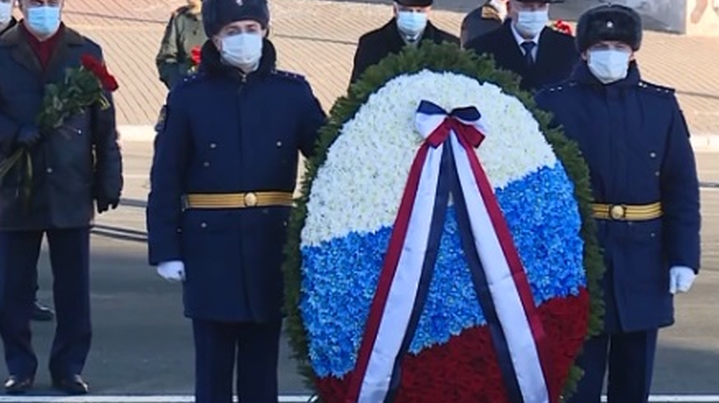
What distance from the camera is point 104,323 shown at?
1142 centimetres

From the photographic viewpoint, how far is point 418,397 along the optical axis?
7441 mm

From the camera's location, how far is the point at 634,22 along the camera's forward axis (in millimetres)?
7840

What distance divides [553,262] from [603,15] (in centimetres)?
99

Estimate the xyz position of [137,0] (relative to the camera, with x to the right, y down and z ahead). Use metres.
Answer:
(-3.24, -2.93, 30.57)

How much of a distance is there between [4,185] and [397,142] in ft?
8.48

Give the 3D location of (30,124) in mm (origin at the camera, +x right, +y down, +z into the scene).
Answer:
(-1490, -350, 9478)

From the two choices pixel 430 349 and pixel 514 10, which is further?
pixel 514 10

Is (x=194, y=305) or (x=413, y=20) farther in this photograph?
(x=413, y=20)

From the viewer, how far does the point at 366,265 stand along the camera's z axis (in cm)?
743

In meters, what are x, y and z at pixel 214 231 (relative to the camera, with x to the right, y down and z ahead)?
(-0.54, 0.11, 7.79)

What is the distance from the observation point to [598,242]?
7.71 metres

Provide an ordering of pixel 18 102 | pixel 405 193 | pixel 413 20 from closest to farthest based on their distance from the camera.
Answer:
pixel 405 193
pixel 18 102
pixel 413 20

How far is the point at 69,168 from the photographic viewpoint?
943cm

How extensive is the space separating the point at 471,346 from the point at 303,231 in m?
0.73

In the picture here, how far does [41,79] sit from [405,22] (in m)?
2.59

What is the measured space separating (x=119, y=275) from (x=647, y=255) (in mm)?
5708

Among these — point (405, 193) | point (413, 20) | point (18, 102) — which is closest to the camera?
point (405, 193)

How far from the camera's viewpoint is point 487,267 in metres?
7.42

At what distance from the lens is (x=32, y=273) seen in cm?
965

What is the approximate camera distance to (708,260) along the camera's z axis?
13896 mm

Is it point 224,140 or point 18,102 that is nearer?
point 224,140

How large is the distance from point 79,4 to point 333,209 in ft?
76.0
